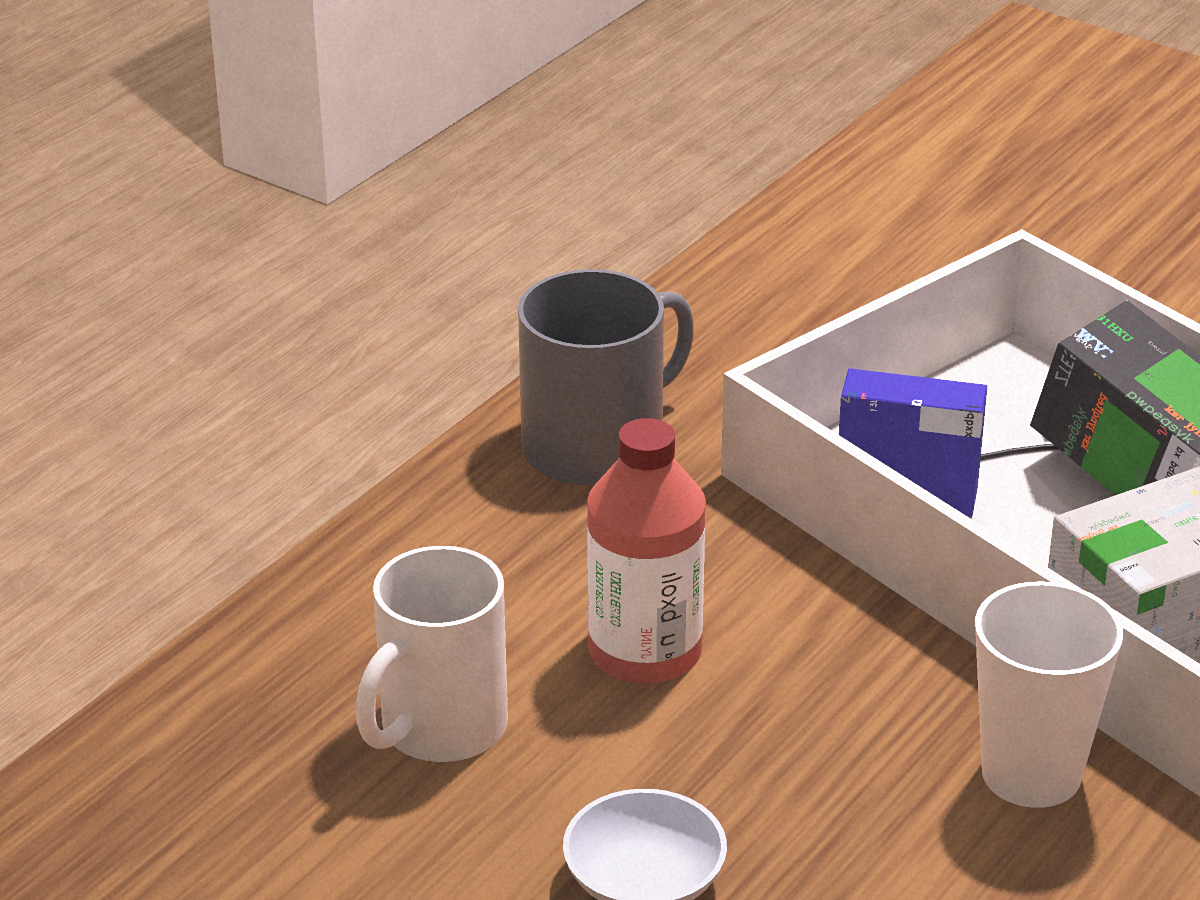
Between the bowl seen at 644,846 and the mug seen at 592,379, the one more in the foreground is the bowl.
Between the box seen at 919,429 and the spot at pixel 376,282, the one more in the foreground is the box seen at 919,429.
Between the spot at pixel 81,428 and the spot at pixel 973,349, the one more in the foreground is the spot at pixel 973,349.
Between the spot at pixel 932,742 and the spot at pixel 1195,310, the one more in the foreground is the spot at pixel 932,742.
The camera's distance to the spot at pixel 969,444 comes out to 1.59 m.
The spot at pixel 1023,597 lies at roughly 1.42 m from the camera.
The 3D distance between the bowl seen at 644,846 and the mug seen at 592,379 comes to 0.33 m.
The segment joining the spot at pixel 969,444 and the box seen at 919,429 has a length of 0.03 m.
